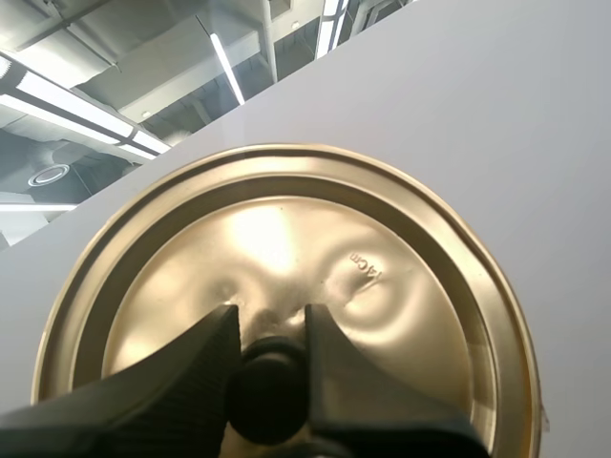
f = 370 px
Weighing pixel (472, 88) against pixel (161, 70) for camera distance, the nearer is pixel (472, 88).
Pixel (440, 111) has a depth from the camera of 347 mm.
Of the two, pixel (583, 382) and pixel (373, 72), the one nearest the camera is pixel (583, 382).
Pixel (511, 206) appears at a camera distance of 314 mm.
